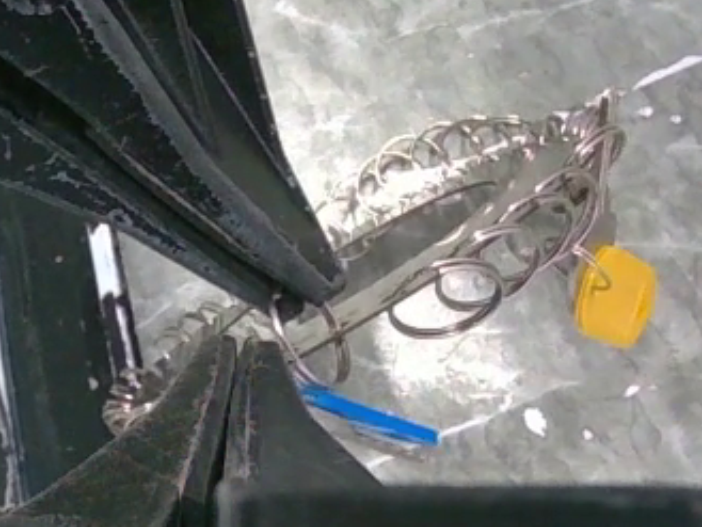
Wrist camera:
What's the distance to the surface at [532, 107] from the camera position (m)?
0.294 metres
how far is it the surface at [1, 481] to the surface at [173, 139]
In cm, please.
26.6 centimetres
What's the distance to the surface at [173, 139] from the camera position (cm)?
13.7 centimetres
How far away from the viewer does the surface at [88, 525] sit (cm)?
7.3 centimetres
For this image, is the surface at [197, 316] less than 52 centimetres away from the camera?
yes
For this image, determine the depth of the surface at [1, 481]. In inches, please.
14.0 inches
